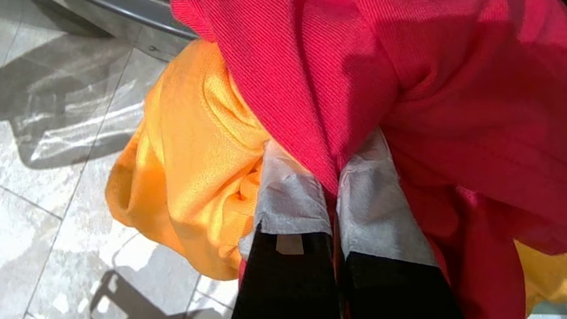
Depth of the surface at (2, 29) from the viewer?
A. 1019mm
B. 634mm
A
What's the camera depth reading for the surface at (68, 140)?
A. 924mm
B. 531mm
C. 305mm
A
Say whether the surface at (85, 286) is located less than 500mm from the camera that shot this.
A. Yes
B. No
B
